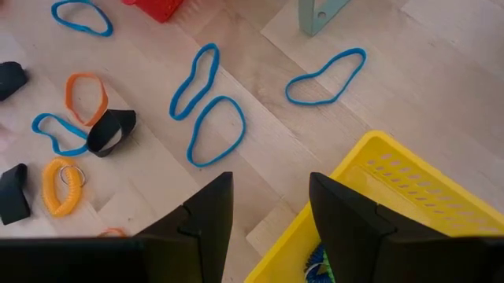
To line up with the gripper, the yellow basket near [380, 169] should be shifted sideways, as seen in the image, to the left.
direction to move the yellow coil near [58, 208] to reach the yellow basket near [380, 169], left or right: right
Gripper direction (vertical, image) to get away from the yellow coil: up.
